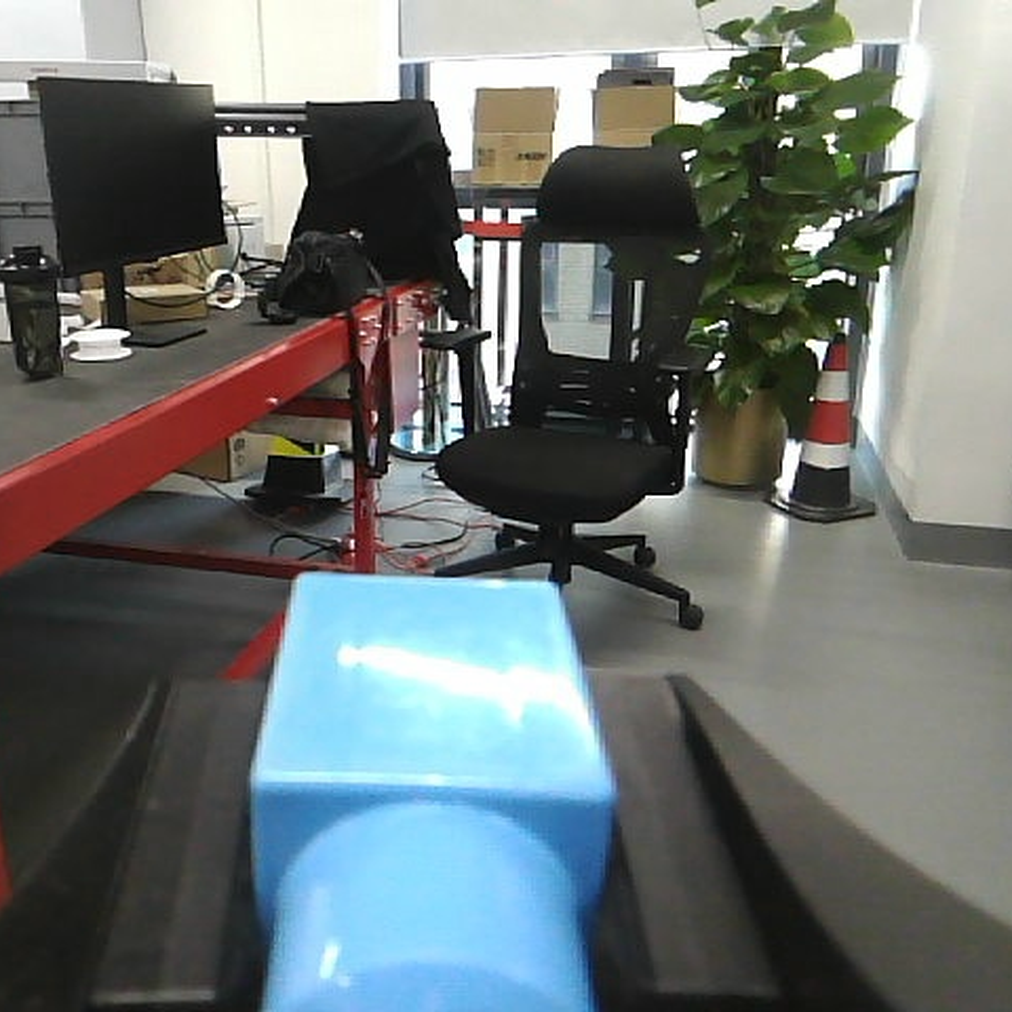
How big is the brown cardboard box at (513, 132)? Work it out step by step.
Physical size ≈ 27.5 cm
Edge pixels: (511, 183), (515, 89)
Size in the image = √((515 - 511)² + (183 - 89)²) = 94 px
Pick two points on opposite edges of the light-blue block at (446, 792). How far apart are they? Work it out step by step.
Physical size ≈ 2.7 cm
Edge pixels: (251, 792), (612, 792)
Size in the image = 612 - 251 = 361 px
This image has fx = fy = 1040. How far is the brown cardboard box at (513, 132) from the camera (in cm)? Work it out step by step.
Distance = focal length · physical size / size in the image = 1040 · 27.5 / 94 = 304.3 cm
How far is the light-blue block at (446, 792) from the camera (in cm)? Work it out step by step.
Distance = focal length · physical size / size in the image = 1040 · 2.7 / 361 = 7.8 cm
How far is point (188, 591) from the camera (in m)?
2.612
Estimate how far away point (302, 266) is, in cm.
213.2
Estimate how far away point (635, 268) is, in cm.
250.5
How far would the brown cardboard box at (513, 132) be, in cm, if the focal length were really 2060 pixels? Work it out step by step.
Distance = focal length · physical size / size in the image = 2060 · 27.5 / 94 = 602.7 cm
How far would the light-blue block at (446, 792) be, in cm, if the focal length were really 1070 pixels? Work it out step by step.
Distance = focal length · physical size / size in the image = 1070 · 2.7 / 361 = 8.0 cm
